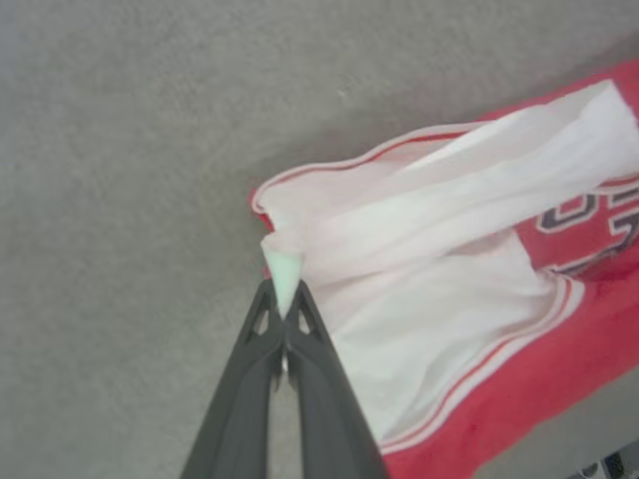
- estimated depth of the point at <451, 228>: 175 mm.
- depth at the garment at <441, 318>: 184 mm.
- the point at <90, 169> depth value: 179 mm.
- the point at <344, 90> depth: 191 mm.
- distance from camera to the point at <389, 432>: 181 mm.
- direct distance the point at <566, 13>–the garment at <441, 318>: 190 mm.
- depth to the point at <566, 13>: 203 mm.
